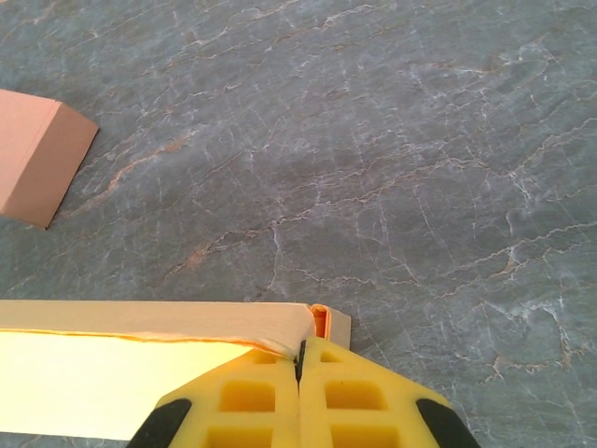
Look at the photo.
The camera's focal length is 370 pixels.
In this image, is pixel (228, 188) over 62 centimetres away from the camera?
nope

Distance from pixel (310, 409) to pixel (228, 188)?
22 centimetres

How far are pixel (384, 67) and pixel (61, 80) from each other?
34 centimetres

